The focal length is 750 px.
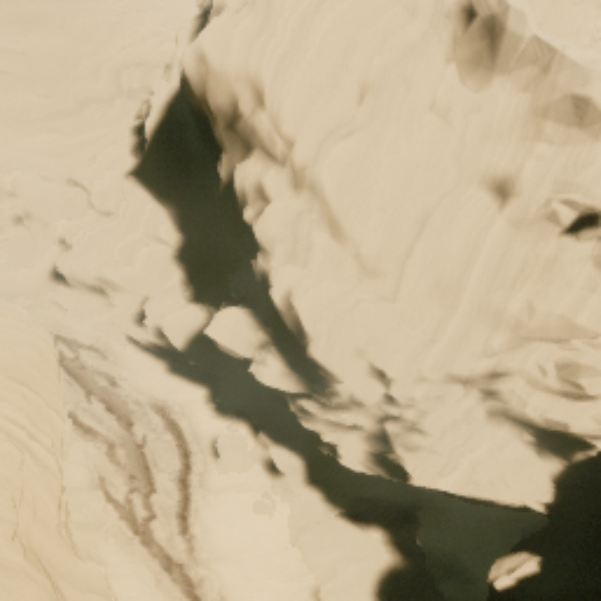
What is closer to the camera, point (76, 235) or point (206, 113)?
point (206, 113)

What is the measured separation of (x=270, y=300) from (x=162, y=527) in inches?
336

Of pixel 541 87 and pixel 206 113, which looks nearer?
pixel 541 87

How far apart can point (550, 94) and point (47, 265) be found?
2225cm

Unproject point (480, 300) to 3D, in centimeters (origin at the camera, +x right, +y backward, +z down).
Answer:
(526, -2202, -5)

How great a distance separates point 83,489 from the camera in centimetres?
2486

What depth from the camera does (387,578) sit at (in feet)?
86.5

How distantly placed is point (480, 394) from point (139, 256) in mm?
15713

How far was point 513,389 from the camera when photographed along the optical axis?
2136 centimetres

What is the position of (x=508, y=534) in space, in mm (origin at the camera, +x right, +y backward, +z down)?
(7457, -27408, 8327)

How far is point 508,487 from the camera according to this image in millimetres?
21469

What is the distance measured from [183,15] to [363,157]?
829 inches

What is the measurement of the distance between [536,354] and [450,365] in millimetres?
2593

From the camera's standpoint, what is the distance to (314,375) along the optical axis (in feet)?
81.4

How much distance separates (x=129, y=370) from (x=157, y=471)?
4.81 m

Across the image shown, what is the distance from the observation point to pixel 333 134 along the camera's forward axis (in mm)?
22180

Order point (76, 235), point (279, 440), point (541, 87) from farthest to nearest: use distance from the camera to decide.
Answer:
point (76, 235), point (279, 440), point (541, 87)

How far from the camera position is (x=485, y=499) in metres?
21.6

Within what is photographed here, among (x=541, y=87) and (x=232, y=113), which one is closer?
(x=541, y=87)

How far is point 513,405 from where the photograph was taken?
2156cm

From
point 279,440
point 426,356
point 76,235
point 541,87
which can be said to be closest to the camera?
point 541,87

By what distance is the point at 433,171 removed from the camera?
2248 cm

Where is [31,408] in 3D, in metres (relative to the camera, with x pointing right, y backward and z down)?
(-5.89, -16.38, 2.32)
